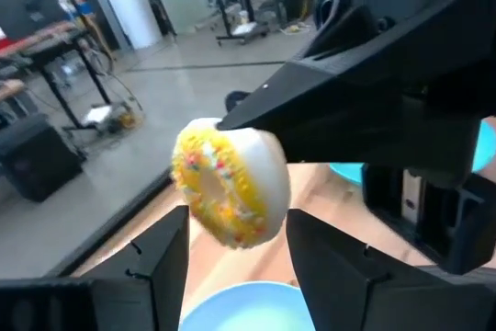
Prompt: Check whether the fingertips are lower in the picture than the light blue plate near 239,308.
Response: nope

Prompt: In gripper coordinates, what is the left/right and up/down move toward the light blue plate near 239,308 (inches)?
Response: right 0.5, then down 7.0

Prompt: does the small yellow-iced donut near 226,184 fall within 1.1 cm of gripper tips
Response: nope

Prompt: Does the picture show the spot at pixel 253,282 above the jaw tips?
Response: nope

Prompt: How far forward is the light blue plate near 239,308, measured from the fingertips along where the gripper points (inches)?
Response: 5.3

